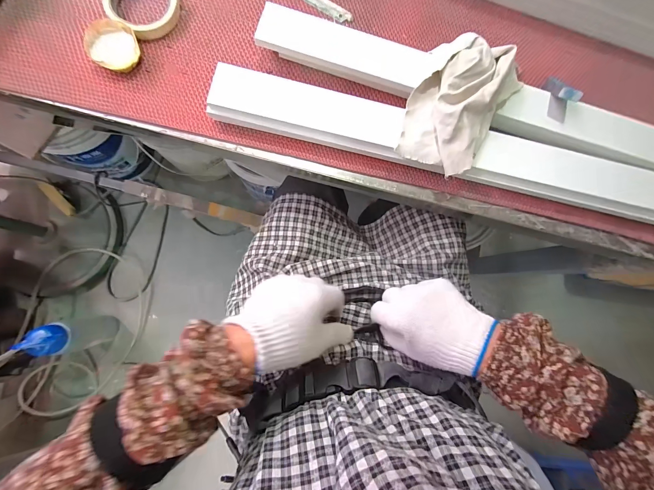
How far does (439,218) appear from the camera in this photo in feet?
1.515

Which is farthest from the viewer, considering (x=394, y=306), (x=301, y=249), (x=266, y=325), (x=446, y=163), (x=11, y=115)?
(x=11, y=115)

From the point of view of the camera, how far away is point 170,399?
0.213 meters

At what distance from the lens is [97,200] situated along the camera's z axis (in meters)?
0.999

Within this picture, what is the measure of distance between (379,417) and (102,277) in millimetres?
1096

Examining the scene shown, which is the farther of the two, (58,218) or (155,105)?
(58,218)

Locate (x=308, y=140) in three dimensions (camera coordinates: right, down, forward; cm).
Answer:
(-2.5, -14.3, 38.9)

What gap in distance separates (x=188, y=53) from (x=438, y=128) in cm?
36.1

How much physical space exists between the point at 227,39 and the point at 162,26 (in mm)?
86

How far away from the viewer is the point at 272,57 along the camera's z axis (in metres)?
0.413

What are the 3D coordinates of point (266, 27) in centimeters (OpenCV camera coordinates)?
(-8.1, -29.0, 37.9)

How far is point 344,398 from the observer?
11.57 inches

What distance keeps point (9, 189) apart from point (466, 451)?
1537 millimetres

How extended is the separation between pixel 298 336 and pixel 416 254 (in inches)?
10.70

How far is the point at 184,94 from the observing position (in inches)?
15.50

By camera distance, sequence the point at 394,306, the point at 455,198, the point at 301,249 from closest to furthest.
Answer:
the point at 394,306
the point at 455,198
the point at 301,249

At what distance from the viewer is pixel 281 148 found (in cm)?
39.5

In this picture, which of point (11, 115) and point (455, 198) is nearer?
point (455, 198)

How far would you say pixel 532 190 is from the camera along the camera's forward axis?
15.58 inches

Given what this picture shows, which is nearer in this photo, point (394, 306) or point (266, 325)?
point (266, 325)

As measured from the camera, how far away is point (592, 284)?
3.487 ft

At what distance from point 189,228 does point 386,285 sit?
0.889 metres

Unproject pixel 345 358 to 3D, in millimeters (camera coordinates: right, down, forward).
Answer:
(22, 132, 332)
